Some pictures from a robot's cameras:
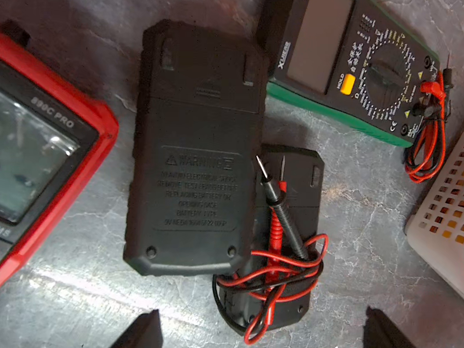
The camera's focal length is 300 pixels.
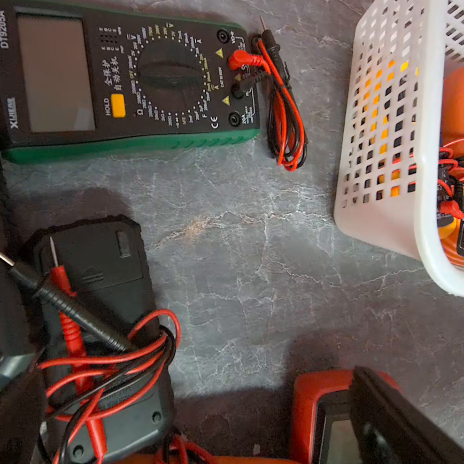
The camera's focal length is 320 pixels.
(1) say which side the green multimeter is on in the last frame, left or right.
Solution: Left.
